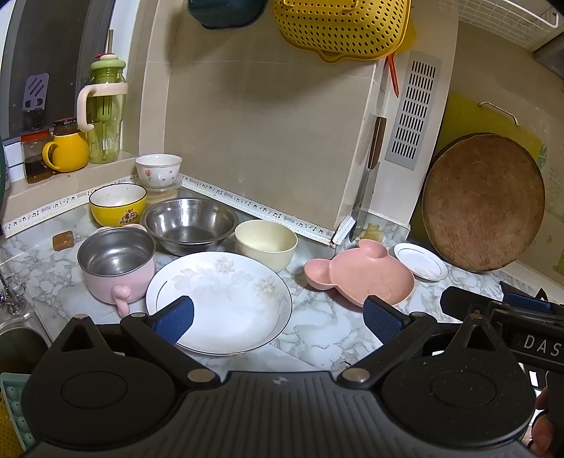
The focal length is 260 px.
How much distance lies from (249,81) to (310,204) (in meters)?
0.27

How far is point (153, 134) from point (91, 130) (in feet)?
0.59

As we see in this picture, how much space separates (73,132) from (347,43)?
0.53 m

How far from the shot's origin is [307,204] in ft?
1.61

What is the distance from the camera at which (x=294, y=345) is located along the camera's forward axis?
33.5 centimetres

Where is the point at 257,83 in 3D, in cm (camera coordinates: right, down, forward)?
(-4.1, -28.3, 43.9)

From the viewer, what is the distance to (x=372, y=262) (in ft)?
1.74

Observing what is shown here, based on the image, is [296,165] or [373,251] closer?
[296,165]

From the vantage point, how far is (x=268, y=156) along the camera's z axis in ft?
1.61

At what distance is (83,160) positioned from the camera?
0.44 meters

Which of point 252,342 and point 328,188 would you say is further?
point 328,188

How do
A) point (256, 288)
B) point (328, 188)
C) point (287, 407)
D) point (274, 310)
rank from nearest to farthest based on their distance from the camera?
1. point (287, 407)
2. point (274, 310)
3. point (256, 288)
4. point (328, 188)

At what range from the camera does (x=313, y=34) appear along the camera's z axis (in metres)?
0.31

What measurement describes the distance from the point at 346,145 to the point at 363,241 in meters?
0.24

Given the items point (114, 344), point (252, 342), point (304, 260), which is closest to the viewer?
point (114, 344)

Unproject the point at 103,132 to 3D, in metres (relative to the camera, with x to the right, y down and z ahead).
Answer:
(-0.392, -0.227, 0.462)

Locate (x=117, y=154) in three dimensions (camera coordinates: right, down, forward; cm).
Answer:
(-38.6, -19.0, 52.5)

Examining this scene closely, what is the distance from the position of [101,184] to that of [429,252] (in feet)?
2.72

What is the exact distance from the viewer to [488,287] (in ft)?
1.77

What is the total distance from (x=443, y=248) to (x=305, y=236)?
408mm

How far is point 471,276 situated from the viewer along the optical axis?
1.896ft

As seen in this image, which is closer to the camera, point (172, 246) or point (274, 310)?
point (274, 310)

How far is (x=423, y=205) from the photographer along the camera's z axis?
0.59m
